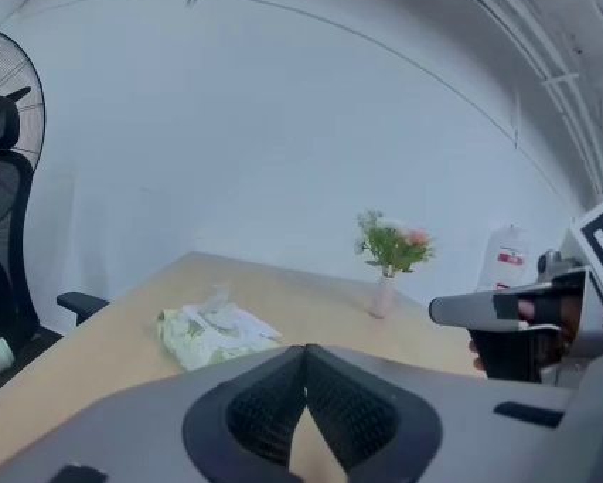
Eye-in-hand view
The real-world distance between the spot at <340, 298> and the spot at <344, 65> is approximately 112.7 cm.
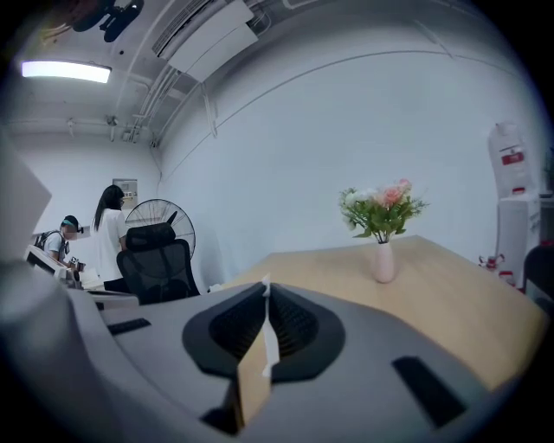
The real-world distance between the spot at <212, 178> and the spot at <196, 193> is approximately 35.1 cm.
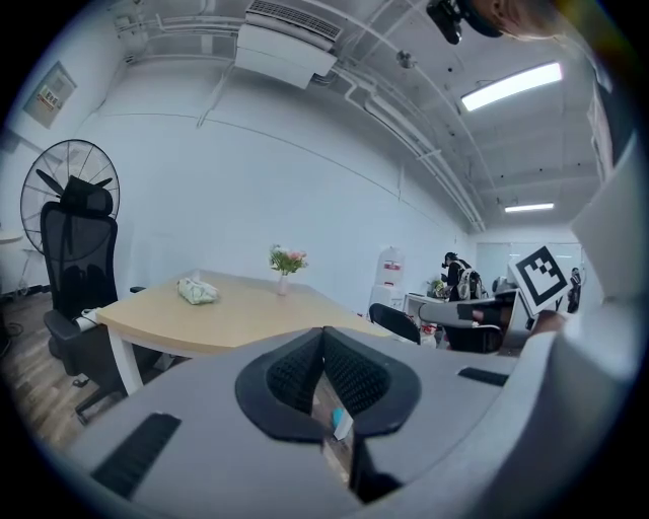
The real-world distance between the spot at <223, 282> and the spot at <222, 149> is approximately 115.7 cm.
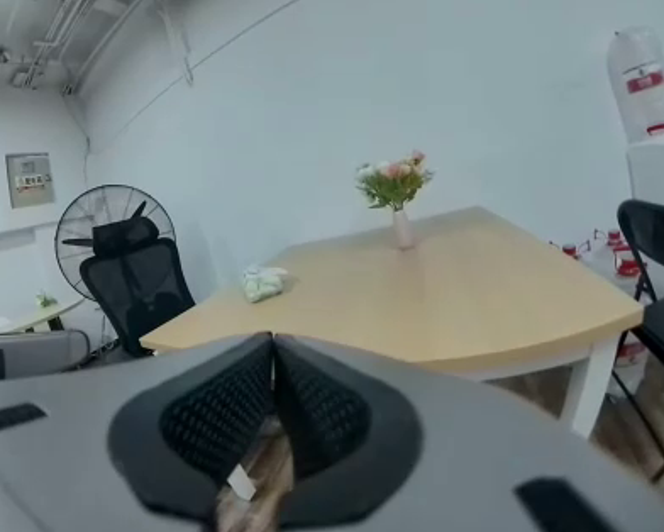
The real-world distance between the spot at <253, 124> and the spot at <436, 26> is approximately 110.1 cm.
